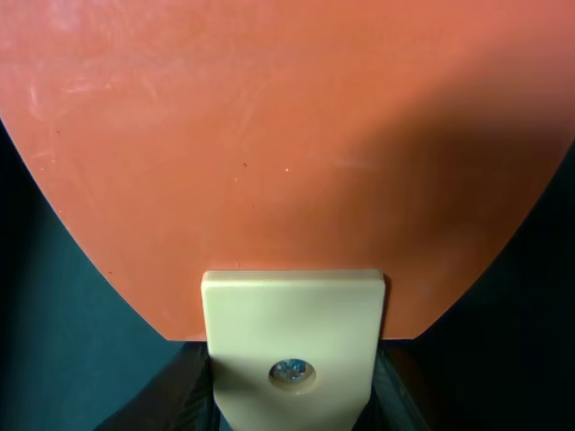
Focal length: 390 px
So how far away from us is the spot at pixel column 209, row 171 in this picture? Roughly is fine. Tell me briefly.
Roughly 0.06 meters from the viewpoint.
What depth does the camera see the spot at pixel column 312, row 281 at? Roughly is fine. Tell me briefly.
Maybe 0.07 meters.
Identify the one closer to the camera: the spot at pixel column 482, row 289 or the spot at pixel column 162, row 188. Tell me briefly.
Closer: the spot at pixel column 162, row 188
Can you estimate how far the spot at pixel column 244, row 168 is from the spot at pixel column 266, row 274? Roughly is fine. Tell me briefly.
The distance is about 0.02 meters.
What depth does the camera see the spot at pixel column 322, row 131 at? Roughly is fine. Tell me briefly.
The camera is 0.06 meters from the spot at pixel column 322, row 131.
Could you estimate how far the spot at pixel column 244, row 168 is from the camera? Roughly is fine. Tell me briefly.
The camera is 0.06 meters from the spot at pixel column 244, row 168.
